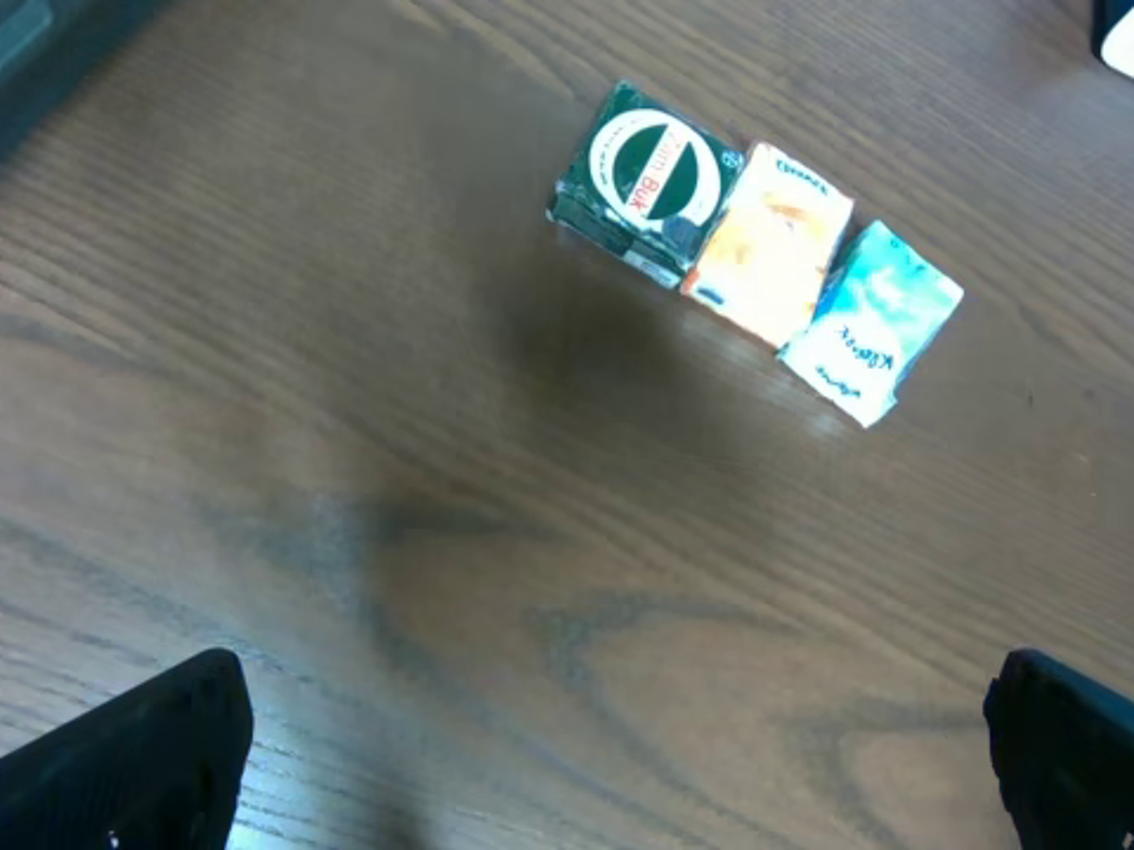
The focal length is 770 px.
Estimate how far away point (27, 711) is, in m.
0.226
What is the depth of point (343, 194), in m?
0.294
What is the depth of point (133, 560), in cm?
24.4
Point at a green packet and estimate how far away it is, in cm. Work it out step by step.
Position in the image: (646, 185)
Opposite edges: (582, 147), (713, 223)
Size in the image = √((713 - 582)² + (223 - 147)²) = 151 px
True size ≈ 6.0 cm
Depth = focal length · true size / size in the image = 770 · 6.0 / 151 = 30.6 cm
